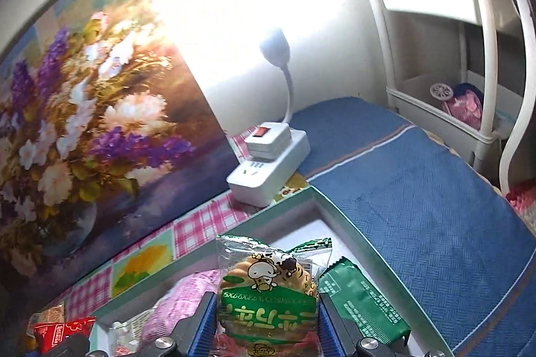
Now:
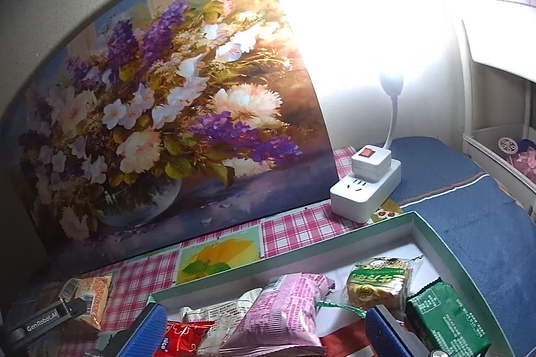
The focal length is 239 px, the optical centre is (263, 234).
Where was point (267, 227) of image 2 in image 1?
[178, 228]
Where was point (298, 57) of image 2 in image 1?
[176, 53]
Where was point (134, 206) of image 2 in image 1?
[64, 234]
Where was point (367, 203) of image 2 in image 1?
[264, 185]
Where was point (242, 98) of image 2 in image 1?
[128, 110]
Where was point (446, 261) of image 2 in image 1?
[353, 236]
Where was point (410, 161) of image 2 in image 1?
[324, 127]
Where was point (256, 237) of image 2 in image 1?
[170, 240]
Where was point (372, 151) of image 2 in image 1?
[267, 129]
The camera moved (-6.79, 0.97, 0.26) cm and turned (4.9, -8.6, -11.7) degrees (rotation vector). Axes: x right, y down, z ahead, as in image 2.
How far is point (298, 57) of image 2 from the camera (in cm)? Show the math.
In image 1: (176, 53)
Lens distortion: too large to triangulate
Estimated depth ~ 22.6 cm
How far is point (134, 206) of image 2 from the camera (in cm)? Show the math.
In image 1: (64, 234)
Lens distortion: too large to triangulate
Estimated depth ~ 31.9 cm
